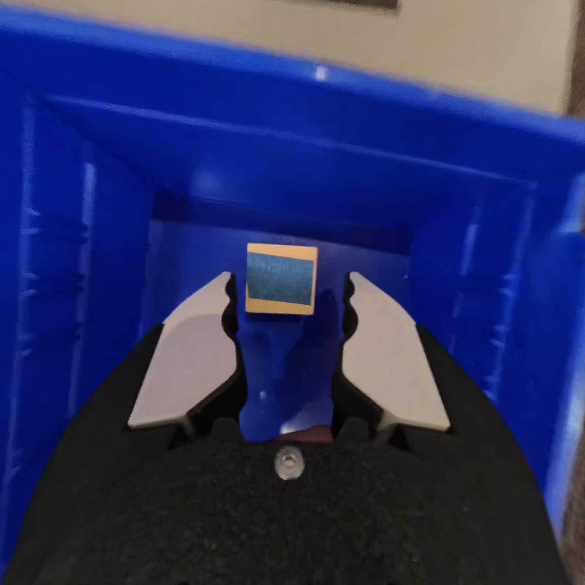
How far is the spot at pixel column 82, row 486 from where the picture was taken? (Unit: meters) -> 0.049 meters
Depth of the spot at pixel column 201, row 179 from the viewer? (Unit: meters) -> 0.138 meters
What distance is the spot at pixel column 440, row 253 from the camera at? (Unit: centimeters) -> 15.1 centimeters
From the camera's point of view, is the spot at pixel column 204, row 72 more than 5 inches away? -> No
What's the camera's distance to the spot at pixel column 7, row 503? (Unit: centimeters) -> 9.5 centimeters
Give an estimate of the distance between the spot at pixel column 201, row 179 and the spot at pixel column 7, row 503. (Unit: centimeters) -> 16.3 centimeters
